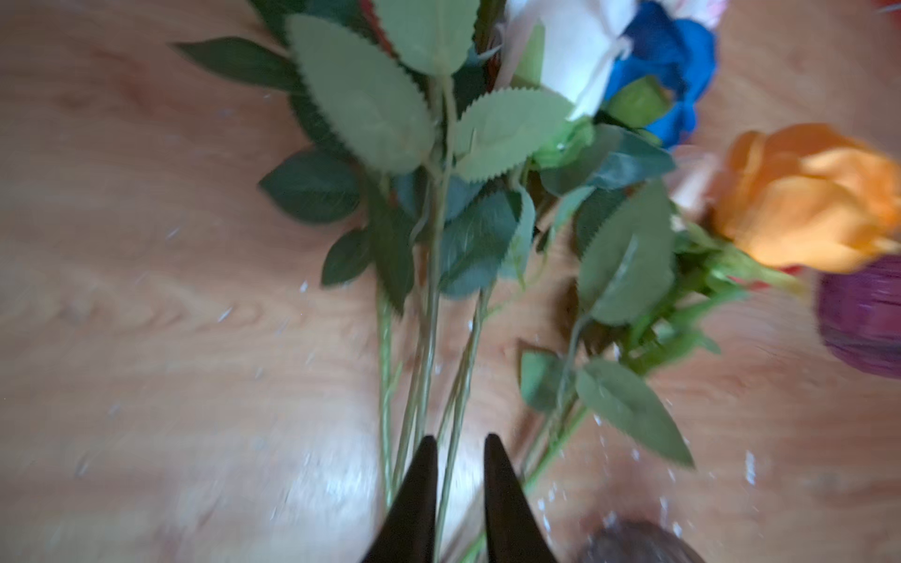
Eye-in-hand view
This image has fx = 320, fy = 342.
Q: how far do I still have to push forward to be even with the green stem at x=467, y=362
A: 72 mm
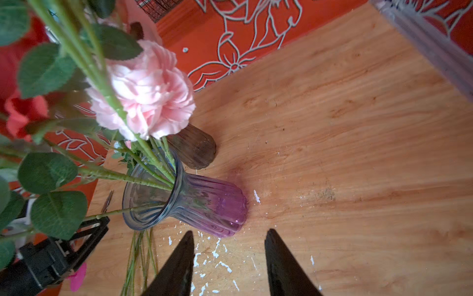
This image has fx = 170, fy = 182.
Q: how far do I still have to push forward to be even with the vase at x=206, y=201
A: 132 mm
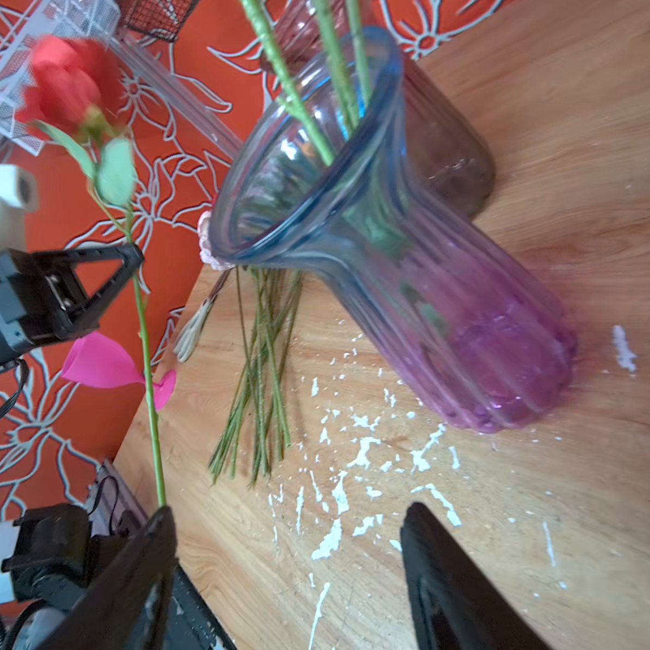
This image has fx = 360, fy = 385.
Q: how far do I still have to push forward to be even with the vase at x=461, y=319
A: 97 mm
